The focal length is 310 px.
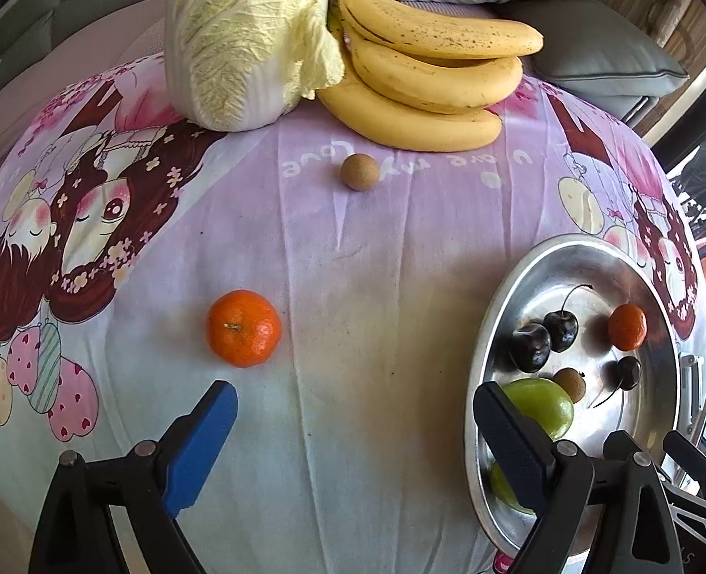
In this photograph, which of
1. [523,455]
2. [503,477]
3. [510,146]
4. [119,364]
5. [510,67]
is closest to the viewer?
[523,455]

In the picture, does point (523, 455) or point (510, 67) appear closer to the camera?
point (523, 455)

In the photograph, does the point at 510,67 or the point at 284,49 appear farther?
the point at 510,67

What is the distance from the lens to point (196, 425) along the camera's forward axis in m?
0.078

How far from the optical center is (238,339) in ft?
0.449

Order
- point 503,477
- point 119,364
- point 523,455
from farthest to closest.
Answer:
point 119,364 → point 503,477 → point 523,455

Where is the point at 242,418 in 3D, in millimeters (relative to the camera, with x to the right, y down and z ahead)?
(-61, 71, 149)

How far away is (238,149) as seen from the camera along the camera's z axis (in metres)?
0.206

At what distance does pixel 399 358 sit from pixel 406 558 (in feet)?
0.411

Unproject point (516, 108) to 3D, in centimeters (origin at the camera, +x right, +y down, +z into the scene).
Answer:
(17.7, -19.6, 25.6)

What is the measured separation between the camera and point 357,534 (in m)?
0.129

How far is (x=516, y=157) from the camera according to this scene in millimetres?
227

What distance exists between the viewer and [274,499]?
0.134 m

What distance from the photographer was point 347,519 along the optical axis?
133mm

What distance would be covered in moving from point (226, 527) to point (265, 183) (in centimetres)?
22.0

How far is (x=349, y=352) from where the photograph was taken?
0.546 feet

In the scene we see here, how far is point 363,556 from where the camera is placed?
124 mm

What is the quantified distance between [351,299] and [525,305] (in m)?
0.114

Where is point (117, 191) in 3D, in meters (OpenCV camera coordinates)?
(-0.192, -0.081, 0.187)

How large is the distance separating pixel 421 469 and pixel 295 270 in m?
0.136

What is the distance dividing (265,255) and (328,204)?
52mm

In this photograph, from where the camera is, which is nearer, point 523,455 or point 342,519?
point 523,455

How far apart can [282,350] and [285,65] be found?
172 mm
